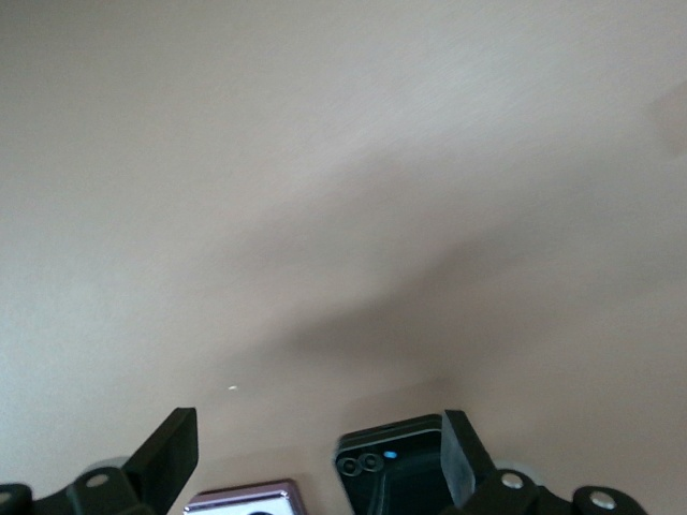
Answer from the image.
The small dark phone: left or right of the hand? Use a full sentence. To center on the small dark phone, the arm must translate right.
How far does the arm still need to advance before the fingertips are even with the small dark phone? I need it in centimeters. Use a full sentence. Depth-wise, along the approach, the small dark phone lies in front of the fingers by 7.2 cm.
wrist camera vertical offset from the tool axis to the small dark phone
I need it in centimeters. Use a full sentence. In the end effector's frame, the small dark phone's up/down displacement from the approach line is 6.3 cm down.
